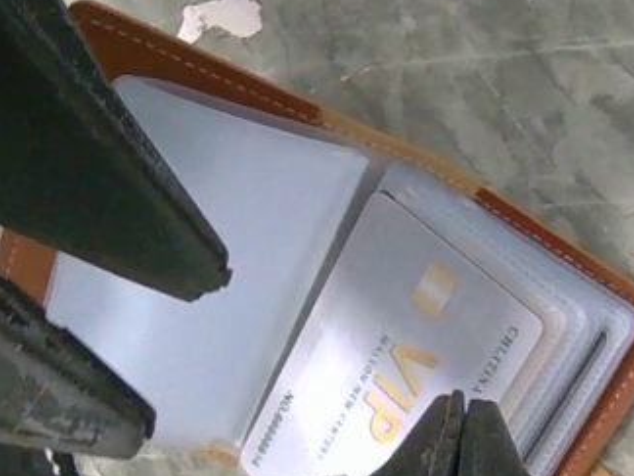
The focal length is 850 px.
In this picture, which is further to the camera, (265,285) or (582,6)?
(265,285)

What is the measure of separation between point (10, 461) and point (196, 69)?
183 mm

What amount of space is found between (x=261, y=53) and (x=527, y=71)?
3.09 inches

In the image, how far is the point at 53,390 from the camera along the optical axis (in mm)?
137

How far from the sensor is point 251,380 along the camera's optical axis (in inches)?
8.87

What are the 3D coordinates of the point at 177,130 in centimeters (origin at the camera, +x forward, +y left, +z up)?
(19.4, 2.8, 2.3)

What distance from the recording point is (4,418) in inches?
5.66

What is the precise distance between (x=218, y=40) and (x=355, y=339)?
9.8 centimetres

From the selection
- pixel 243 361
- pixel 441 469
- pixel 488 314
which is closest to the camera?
pixel 441 469

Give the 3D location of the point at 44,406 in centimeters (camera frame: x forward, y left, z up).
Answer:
(14.0, 4.1, -2.6)

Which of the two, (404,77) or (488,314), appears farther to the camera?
(404,77)

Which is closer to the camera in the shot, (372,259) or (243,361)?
(372,259)

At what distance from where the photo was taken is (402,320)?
0.641 ft

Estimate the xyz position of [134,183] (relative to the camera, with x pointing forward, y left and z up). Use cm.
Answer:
(15.7, 3.0, 0.9)

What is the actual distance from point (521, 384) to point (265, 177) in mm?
75

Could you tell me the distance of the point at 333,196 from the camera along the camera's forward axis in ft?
0.68

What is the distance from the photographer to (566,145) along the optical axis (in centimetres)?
19.1

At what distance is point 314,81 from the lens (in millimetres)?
232

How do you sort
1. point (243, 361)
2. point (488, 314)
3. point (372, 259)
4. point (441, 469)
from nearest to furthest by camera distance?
point (441, 469), point (488, 314), point (372, 259), point (243, 361)

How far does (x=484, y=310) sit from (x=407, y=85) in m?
0.07

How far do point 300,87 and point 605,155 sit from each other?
87 millimetres

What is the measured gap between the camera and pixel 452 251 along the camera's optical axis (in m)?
0.19

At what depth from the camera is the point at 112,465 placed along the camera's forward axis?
0.29m
